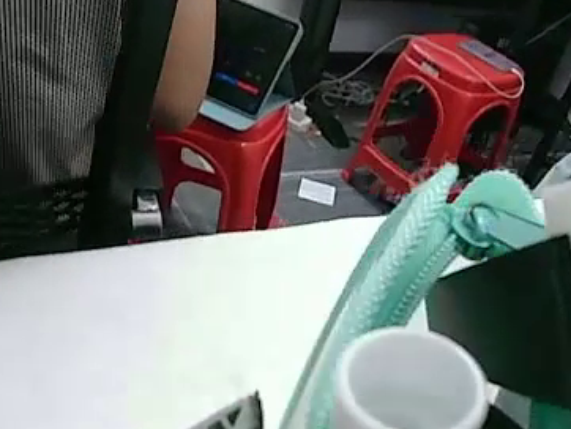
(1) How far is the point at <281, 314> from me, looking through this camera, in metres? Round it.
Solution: 0.44
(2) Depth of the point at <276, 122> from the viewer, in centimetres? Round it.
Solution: 139
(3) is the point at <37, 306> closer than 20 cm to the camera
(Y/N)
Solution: N.
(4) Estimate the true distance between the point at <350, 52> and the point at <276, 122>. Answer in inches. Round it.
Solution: 51
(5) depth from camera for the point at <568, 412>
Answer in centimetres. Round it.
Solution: 12
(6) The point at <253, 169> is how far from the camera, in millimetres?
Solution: 1378
